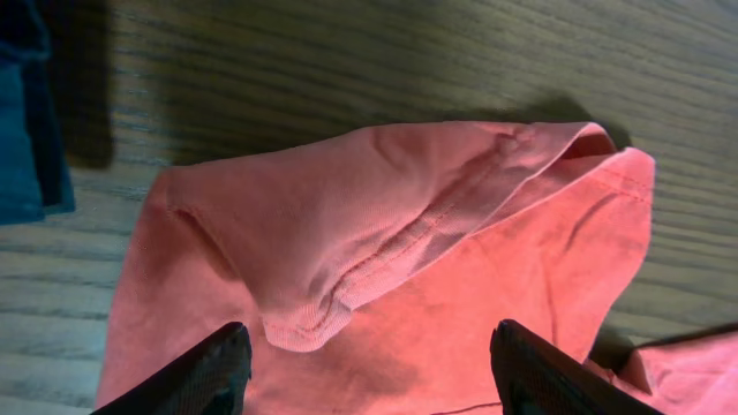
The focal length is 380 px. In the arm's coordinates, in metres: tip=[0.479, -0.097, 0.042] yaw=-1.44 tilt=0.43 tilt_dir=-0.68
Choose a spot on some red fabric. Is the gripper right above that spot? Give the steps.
Red fabric: pixel (385, 236)
Going straight down, the gripper lands at: (337, 291)
Offset right in the image ≈ 0.018 m
Offset up in the image ≈ 0.017 m
Image right, in the arm's axes = (cos(yaw), sin(yaw)) = (cos(-1.44), sin(-1.44)) = (0.130, -0.991)
Image up, in the arm's axes = (-sin(yaw), cos(yaw)) = (0.991, 0.130)
Move = offset right × image right + offset up × image up = 0.018 × (0.130, -0.991) + 0.017 × (0.991, 0.130) = (0.019, -0.016) m
Target = tip + move = (0.479, -0.097) + (0.019, -0.016) = (0.498, -0.113) m
Length of the move = √(0.019² + (-0.016)²) = 0.025 m
Lined up (within 0.02 m)? 0.025 ≥ 0.02, so no
